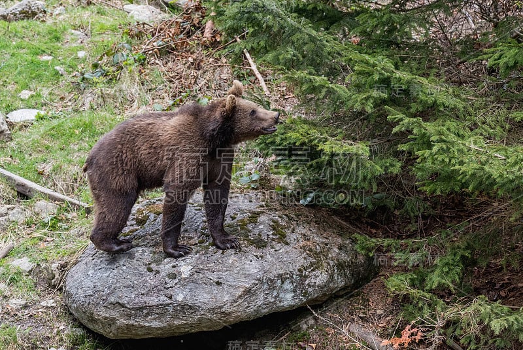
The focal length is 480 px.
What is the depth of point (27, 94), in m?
10.375
